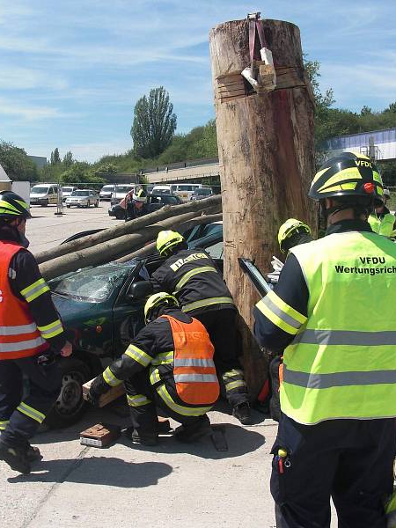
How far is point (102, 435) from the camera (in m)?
4.68
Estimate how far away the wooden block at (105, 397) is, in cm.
502.0
